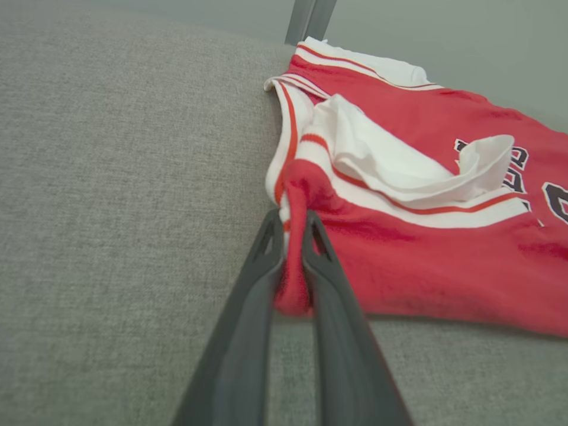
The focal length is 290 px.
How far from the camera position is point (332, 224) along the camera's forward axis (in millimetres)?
132

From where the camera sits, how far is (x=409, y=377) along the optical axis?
0.381 feet

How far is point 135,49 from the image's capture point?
20.1 cm

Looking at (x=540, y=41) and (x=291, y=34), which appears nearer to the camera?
(x=291, y=34)

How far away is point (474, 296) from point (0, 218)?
0.670ft

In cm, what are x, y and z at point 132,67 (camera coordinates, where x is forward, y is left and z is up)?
(18.6, 10.1, 9.7)

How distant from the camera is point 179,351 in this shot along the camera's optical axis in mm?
101

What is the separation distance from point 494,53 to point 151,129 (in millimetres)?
796

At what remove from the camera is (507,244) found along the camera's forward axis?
0.529ft

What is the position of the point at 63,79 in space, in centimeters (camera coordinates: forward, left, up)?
(16.3, 13.1, 7.9)

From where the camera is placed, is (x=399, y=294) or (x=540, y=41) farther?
(x=540, y=41)

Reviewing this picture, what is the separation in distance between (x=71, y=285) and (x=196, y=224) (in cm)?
5.1

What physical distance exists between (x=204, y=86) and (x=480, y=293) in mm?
197

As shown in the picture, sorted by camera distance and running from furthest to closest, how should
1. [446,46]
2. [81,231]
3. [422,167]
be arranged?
1. [446,46]
2. [422,167]
3. [81,231]

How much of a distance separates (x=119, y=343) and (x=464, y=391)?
135 mm

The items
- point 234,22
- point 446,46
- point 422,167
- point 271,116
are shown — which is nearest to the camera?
point 422,167

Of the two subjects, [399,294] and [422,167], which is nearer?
[399,294]

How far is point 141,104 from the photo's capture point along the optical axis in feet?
0.543

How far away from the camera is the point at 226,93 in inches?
7.55

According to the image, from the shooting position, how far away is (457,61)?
64.1cm

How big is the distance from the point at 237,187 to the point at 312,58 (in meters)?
0.159

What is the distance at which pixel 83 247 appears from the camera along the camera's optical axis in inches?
4.39

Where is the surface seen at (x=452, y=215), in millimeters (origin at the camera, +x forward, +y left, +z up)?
(159, -93, -1)
